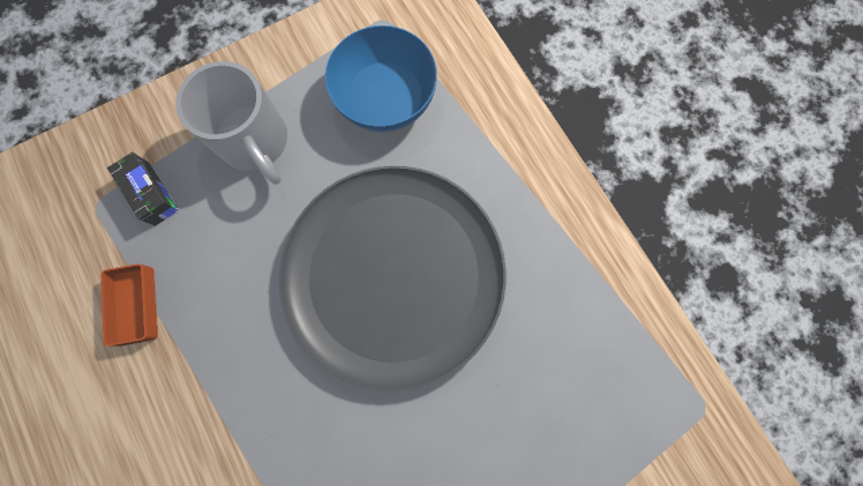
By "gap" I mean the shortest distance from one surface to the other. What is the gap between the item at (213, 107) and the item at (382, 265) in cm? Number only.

3.2

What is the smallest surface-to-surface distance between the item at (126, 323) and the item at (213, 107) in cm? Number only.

12.3

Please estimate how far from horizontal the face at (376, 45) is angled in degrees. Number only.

66

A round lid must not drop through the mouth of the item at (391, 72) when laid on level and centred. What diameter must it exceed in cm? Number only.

10.5

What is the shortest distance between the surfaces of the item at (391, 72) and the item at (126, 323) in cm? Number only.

23.3

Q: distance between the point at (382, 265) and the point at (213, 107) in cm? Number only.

22.6

